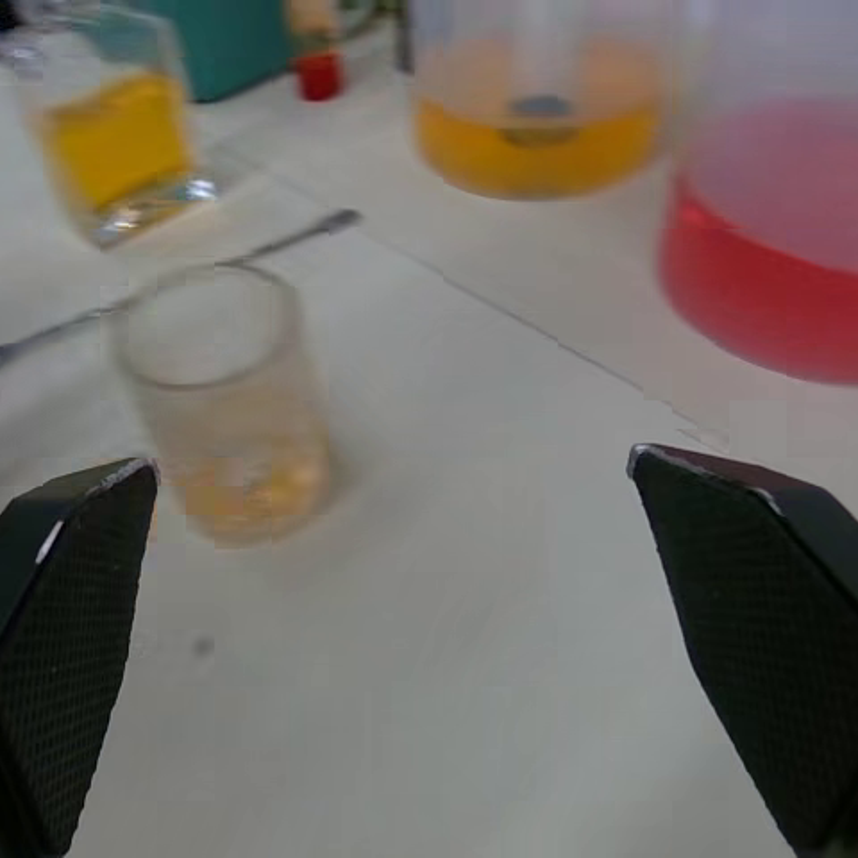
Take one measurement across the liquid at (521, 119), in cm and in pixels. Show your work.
True span ≈ 15.3 cm
Edge pixels: (415, 121), (660, 117)
Apparent span = √((660 − 415)² + (121 − 117)²) = 245 px
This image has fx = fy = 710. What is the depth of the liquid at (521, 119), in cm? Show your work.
Distance = focal length × true span ÷ apparent span = 710 × 15.3 ÷ 245 = 44.3 cm
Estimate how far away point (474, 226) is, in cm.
43.2
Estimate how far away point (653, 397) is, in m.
0.32
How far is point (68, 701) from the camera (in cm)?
7.0
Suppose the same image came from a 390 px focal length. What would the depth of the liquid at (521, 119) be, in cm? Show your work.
Distance = focal length × true span ÷ apparent span = 390 × 15.3 ÷ 245 = 24.4 cm
